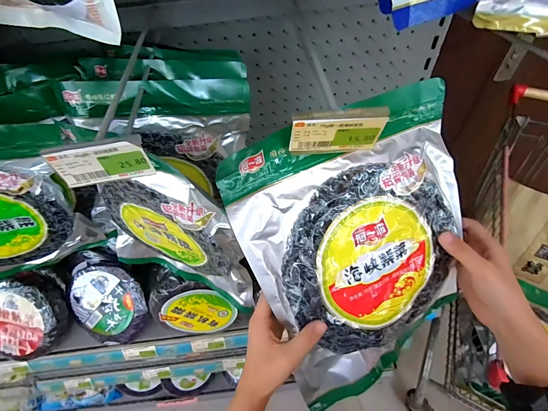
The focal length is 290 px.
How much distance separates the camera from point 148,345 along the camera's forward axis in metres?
0.686

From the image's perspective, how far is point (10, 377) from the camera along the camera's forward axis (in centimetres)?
79.1

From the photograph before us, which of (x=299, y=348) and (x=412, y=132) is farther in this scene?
(x=412, y=132)

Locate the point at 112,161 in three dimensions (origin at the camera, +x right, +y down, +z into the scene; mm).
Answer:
(-141, -38, 249)

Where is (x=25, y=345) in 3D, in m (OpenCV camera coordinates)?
(-0.563, 0.318, 0.634)

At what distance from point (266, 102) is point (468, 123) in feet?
3.050

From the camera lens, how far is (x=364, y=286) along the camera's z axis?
31.6cm

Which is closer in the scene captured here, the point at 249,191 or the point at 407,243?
the point at 249,191

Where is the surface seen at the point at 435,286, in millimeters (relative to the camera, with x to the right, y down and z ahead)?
(191, 96, 353)

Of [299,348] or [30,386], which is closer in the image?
[299,348]

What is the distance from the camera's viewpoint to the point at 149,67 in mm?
406

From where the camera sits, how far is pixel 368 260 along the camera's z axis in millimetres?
313

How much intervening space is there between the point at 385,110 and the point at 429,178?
128 millimetres

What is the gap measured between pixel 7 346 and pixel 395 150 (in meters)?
0.893

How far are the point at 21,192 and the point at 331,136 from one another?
0.431m

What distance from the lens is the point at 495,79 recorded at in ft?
3.511

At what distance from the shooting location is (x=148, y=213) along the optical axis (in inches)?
14.57

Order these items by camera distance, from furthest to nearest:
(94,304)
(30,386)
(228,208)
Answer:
(30,386) → (94,304) → (228,208)

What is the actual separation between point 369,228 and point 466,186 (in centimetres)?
119.4

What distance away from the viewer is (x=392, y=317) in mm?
334

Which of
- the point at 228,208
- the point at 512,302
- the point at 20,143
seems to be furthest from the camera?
the point at 20,143

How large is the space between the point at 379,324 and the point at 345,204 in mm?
145

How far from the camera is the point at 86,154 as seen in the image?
0.783ft
